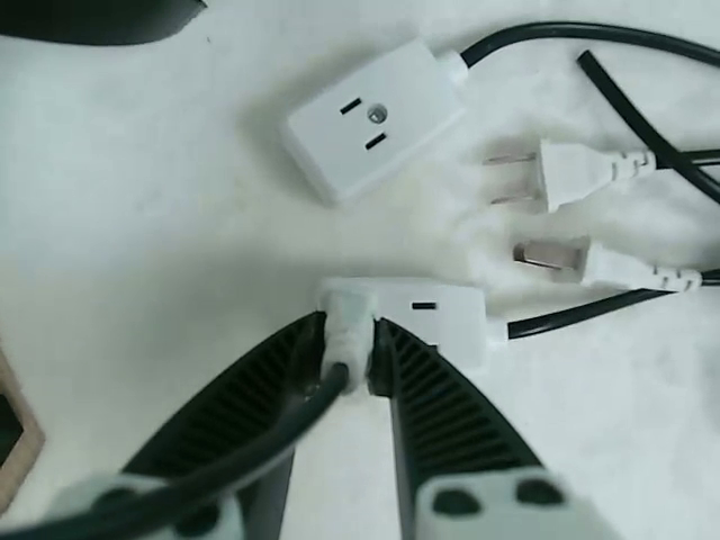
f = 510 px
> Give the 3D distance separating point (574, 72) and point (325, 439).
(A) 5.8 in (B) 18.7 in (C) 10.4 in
(A)
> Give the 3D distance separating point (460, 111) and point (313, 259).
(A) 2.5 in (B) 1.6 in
(A)
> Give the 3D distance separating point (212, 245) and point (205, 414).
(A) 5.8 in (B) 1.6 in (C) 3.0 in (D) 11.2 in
(C)
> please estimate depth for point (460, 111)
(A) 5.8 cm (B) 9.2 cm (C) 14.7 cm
(C)
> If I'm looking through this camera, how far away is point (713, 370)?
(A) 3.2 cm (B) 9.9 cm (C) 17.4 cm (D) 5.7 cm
(C)
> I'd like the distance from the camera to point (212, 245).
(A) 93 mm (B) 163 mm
(B)
